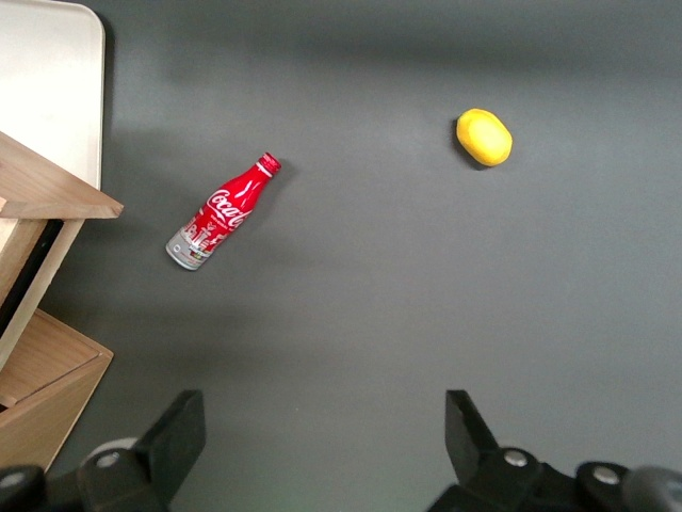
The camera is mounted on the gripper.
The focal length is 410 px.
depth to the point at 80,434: 63.6 centimetres
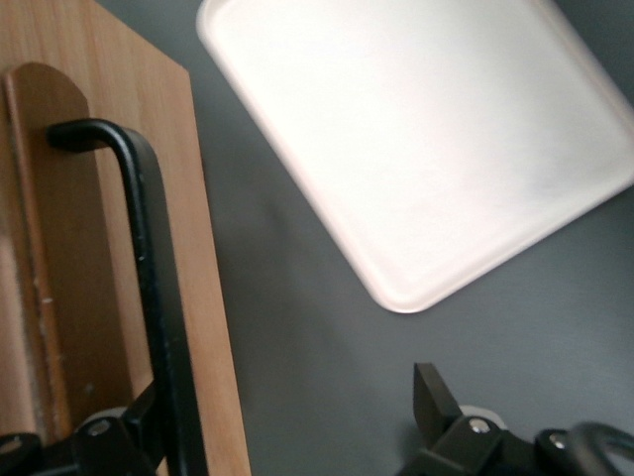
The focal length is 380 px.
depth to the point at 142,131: 20.2 centimetres
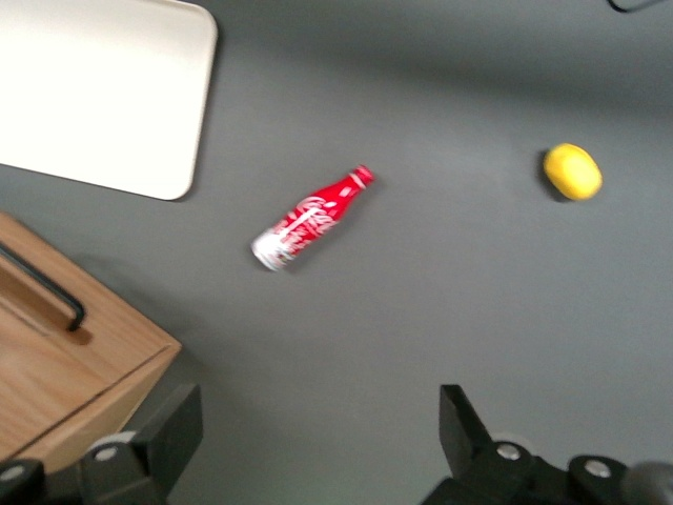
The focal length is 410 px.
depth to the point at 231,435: 63.7 centimetres
